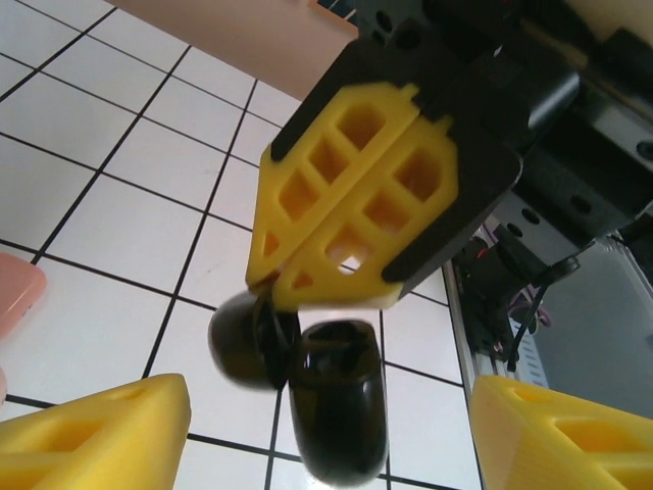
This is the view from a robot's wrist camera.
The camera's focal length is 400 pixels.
<question>What's the 3D distance the surface at [246, 316] to the surface at [138, 49], in cm? Tell me briefly.</question>
<answer>About 53.3 cm.</answer>
<question>If I'm looking through this camera, how far away is the surface at [166, 369], in cm? Tell me briefly.</question>
<answer>Roughly 28.9 cm.</answer>
<question>Find which of the surface at [540, 450] and the surface at [516, 218] lies farther from the camera. Answer in a sentence.</question>
<answer>My answer is the surface at [516, 218].</answer>
